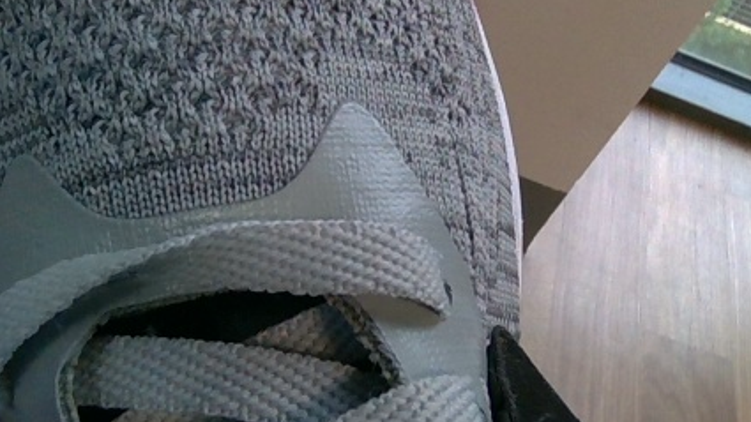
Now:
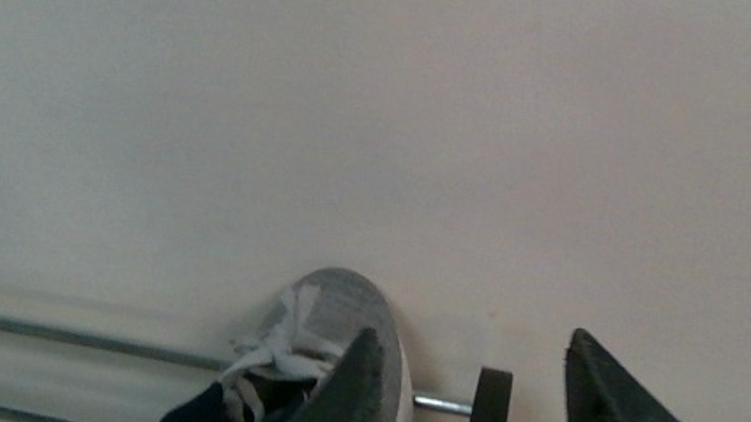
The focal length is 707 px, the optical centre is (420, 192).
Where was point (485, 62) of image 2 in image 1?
out of view
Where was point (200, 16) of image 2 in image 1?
out of view
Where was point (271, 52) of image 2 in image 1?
out of view
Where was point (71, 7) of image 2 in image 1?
out of view
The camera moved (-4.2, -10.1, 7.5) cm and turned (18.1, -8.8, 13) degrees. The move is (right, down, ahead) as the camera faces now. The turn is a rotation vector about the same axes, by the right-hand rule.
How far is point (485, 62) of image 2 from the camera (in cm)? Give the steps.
Same point in image 1: out of view, so can't triangulate
Depth ≈ 33.1 cm
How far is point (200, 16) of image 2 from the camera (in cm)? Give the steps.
Same point in image 1: out of view, so can't triangulate
Depth ≈ 34.6 cm
